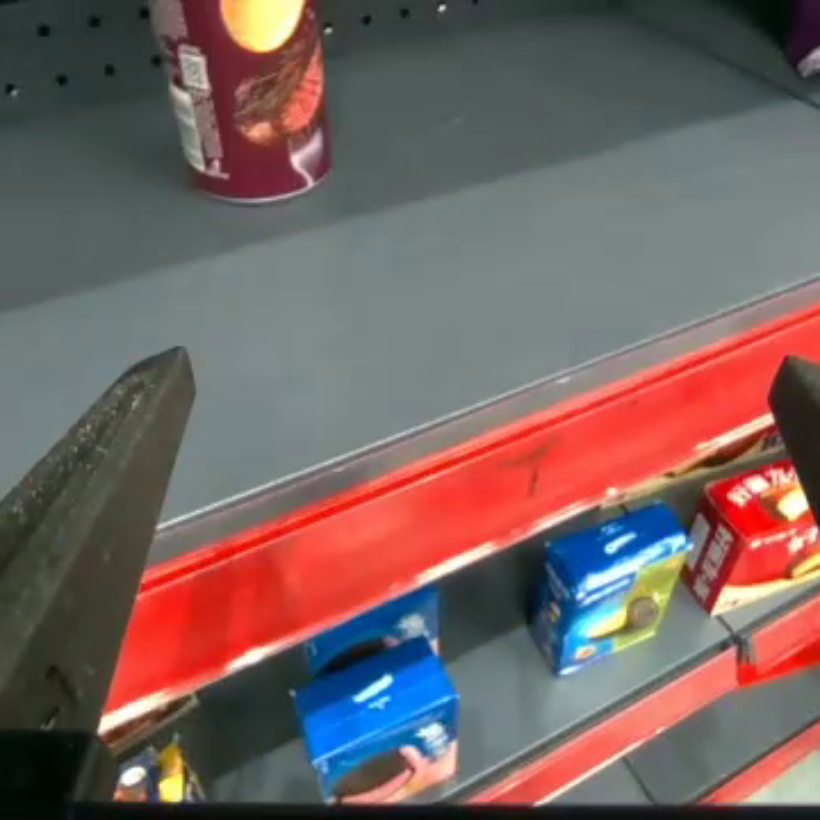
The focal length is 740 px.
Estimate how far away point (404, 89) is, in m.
0.38
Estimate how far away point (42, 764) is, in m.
0.06
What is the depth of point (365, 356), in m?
0.25
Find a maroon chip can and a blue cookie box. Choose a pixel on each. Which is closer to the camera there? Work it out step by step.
Maroon chip can: pixel (238, 44), depth ≈ 26.2 cm
Blue cookie box: pixel (374, 709), depth ≈ 42.0 cm
Compare the depths: 26.2 < 42.0
Answer: maroon chip can
